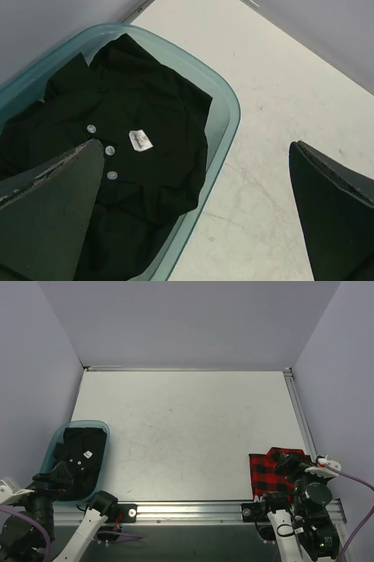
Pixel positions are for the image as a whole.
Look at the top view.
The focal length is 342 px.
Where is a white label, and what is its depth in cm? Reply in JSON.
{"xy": [139, 140], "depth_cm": 44.1}
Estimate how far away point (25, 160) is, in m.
0.34
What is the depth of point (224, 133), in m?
0.46
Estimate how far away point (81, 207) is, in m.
0.12
